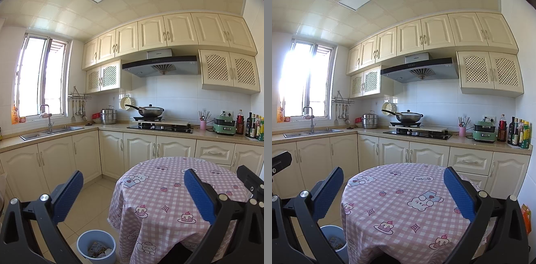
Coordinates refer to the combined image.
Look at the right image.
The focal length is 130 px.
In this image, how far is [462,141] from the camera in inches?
42.91

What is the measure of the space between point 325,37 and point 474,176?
283.6 cm

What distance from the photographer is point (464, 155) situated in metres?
1.00

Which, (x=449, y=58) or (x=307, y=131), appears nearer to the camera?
(x=449, y=58)

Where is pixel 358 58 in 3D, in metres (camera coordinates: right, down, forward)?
(-0.751, -1.268, 1.792)

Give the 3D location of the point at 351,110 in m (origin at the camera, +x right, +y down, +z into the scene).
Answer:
(-0.978, -0.396, 2.176)

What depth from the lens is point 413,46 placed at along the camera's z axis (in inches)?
50.45

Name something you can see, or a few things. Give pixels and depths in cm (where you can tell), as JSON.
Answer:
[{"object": "table", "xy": [406, 203], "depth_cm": 38.2}, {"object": "orange packet", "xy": [526, 217]}]

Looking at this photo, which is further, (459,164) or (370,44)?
(370,44)

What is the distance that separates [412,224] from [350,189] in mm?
283

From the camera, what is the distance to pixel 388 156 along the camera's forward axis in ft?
4.67

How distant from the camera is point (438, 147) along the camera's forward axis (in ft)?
3.67

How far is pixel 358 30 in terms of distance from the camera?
1409mm

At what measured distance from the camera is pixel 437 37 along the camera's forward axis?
3.658 feet

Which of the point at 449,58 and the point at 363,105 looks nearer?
the point at 449,58

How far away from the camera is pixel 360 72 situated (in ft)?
6.40

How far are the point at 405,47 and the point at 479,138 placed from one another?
1356 mm

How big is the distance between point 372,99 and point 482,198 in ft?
7.74
